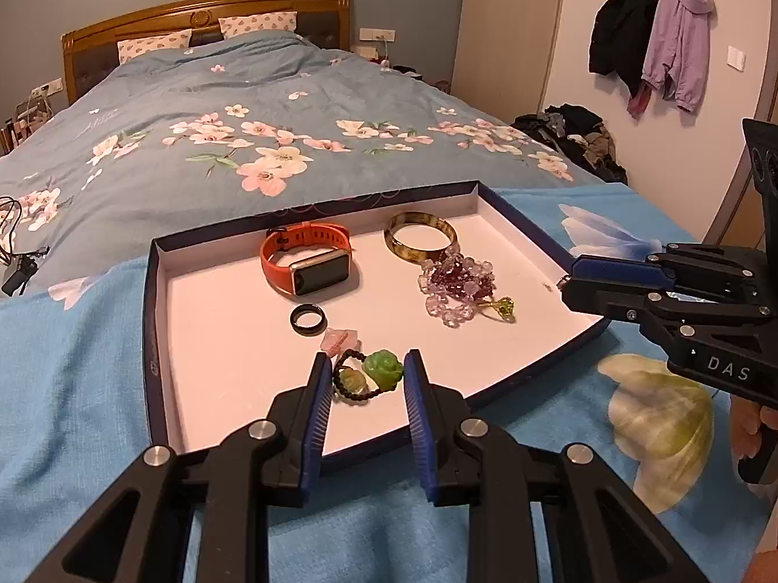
- the orange watch near x=321, y=271 physical width: 6.0 centimetres
- nearer the camera, the orange watch near x=321, y=271 or the blue floral blanket near x=369, y=566: the blue floral blanket
